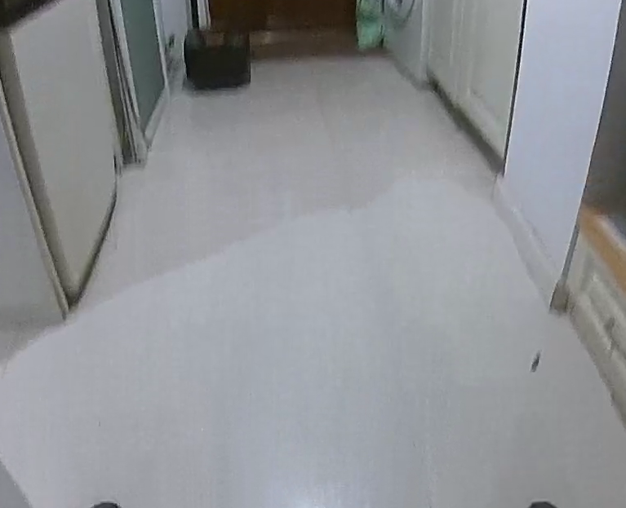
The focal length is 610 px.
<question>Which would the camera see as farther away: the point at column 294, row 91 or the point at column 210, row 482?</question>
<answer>point at column 294, row 91</answer>
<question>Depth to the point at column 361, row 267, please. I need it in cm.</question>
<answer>138</answer>
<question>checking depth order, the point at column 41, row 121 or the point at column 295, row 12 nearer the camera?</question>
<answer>point at column 41, row 121</answer>
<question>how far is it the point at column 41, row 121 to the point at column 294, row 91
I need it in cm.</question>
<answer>138</answer>
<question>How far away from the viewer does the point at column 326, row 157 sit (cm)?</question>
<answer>185</answer>
